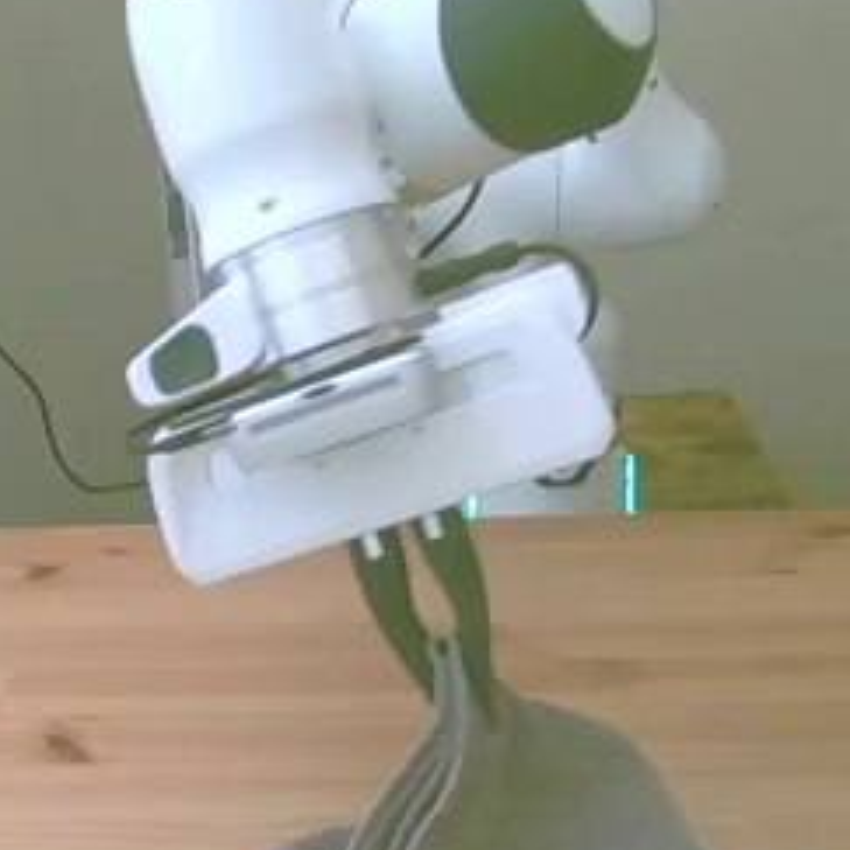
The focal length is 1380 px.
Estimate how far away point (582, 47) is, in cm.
52.9
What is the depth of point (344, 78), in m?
0.55
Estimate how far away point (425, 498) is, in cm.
58.1
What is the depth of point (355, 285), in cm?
54.4
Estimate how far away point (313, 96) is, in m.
0.54
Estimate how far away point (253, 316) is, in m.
0.55
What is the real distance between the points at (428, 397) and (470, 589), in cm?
8.4
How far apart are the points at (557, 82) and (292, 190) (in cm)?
11.2
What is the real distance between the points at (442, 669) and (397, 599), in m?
0.04
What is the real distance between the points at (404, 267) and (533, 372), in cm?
6.8
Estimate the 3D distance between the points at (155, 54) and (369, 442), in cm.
17.4
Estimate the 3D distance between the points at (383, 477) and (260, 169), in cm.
13.3
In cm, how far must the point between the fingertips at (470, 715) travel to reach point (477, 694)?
1.8
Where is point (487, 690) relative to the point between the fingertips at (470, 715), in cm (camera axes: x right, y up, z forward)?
0.6, 1.2, -1.5
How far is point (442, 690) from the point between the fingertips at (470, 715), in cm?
2.1
